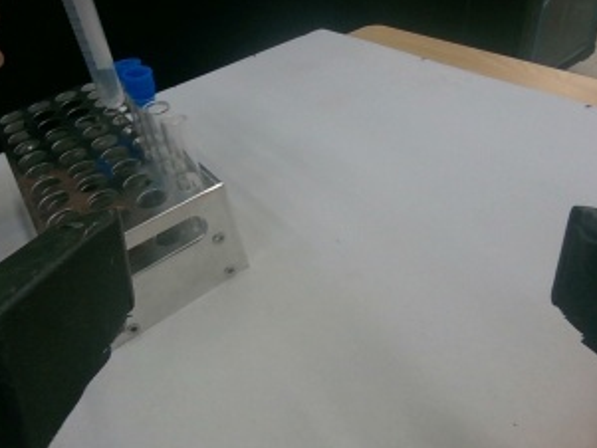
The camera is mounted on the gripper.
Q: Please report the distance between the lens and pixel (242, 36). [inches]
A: 40.9 in
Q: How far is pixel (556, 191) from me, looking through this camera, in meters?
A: 0.316 m
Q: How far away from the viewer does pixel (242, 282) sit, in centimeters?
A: 29.4 cm
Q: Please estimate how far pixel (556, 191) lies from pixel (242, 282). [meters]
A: 0.241 m
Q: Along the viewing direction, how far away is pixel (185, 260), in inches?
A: 10.5 in
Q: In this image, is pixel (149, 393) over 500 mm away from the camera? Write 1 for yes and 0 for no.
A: 0
